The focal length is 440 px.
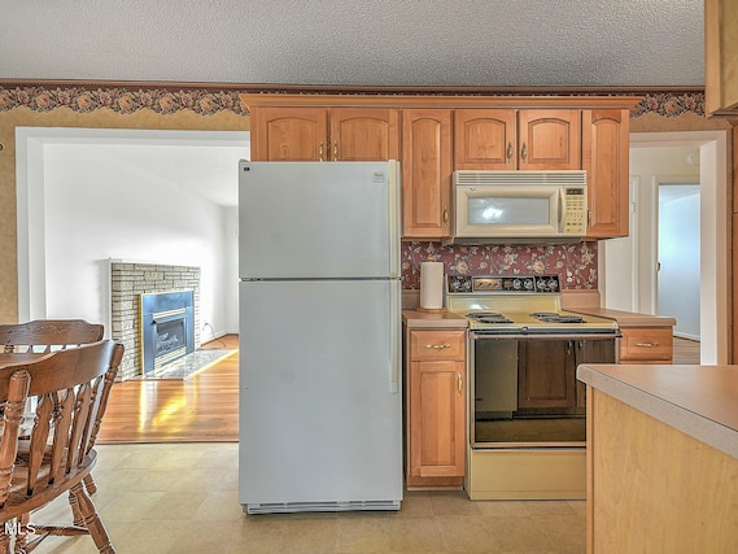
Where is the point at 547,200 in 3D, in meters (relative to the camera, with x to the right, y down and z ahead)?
(1.04, -0.44, 2.52)

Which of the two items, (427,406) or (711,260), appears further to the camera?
(711,260)

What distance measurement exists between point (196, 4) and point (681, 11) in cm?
236

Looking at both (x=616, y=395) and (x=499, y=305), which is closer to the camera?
(x=616, y=395)

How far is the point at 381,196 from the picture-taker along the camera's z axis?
2026 mm

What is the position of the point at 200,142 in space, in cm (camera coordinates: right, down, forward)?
(-115, -92, 303)

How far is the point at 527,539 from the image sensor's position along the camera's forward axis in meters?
1.88

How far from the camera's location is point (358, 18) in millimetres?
2220

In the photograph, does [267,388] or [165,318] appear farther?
[165,318]

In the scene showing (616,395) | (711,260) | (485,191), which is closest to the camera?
(616,395)

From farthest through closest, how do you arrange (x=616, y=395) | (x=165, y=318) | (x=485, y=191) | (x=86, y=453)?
1. (x=165, y=318)
2. (x=485, y=191)
3. (x=86, y=453)
4. (x=616, y=395)

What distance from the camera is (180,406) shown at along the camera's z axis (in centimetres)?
376

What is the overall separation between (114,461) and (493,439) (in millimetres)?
2267

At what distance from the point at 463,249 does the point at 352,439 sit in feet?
4.75

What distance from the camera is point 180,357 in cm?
591

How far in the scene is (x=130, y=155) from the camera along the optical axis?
15.4ft

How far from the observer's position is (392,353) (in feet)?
6.64

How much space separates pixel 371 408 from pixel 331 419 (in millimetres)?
193

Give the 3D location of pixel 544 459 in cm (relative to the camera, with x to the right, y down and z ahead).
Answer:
(88, 92, 218)

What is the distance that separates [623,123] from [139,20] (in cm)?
274

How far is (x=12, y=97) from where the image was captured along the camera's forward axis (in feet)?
9.81

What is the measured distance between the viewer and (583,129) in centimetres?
257

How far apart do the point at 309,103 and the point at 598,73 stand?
6.13 feet
